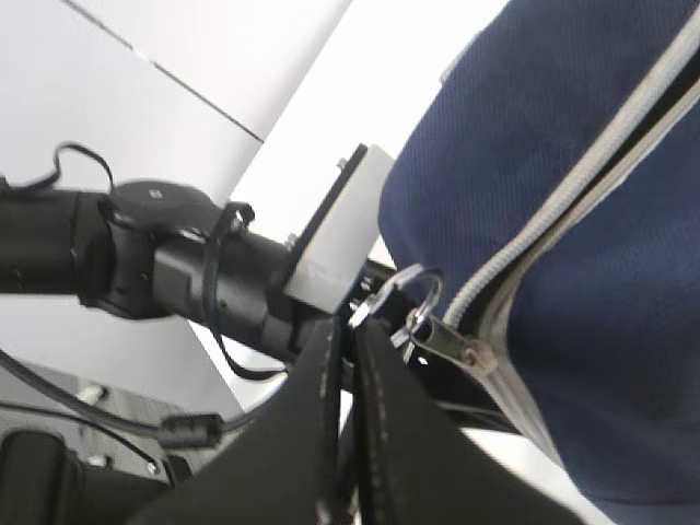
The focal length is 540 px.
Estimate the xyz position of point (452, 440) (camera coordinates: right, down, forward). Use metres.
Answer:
(0.013, 0.027, 0.073)

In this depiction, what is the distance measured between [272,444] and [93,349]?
2.660 feet

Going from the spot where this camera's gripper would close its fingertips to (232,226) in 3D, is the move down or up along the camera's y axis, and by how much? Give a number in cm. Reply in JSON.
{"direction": "up", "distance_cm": 3.3}

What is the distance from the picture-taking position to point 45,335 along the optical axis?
74.4cm

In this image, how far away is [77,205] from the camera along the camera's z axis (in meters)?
0.276

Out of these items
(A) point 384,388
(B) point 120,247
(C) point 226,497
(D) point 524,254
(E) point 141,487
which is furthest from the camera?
(E) point 141,487

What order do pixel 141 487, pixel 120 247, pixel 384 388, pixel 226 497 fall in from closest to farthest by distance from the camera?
pixel 226 497
pixel 384 388
pixel 120 247
pixel 141 487

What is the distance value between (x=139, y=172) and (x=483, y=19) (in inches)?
19.54

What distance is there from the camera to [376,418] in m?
0.079

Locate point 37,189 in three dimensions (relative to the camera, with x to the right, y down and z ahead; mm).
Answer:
(-161, -27, 277)

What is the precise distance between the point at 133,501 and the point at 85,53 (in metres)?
0.523

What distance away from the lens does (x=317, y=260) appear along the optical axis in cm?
23.8

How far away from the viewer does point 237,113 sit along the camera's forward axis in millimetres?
803

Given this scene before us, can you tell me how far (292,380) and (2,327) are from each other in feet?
2.541

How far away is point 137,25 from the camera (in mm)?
690

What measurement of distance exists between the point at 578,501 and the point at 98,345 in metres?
0.691

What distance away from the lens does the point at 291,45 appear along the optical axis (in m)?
0.802

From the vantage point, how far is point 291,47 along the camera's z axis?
803mm

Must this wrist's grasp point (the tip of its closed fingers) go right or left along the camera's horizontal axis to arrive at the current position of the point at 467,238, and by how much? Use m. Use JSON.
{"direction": "right", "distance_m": 0.037}

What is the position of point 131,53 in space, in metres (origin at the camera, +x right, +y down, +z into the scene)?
(-0.286, -0.245, 0.701)

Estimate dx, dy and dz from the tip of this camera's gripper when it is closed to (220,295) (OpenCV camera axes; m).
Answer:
(-0.063, 0.001, 0.140)

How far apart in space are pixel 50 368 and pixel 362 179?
70.7 cm

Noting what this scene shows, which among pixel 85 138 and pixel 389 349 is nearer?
pixel 389 349

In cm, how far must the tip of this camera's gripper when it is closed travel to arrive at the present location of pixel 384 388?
3.5

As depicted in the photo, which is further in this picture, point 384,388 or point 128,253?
point 128,253

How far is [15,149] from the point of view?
2.212 feet

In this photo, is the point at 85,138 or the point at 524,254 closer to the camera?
the point at 524,254
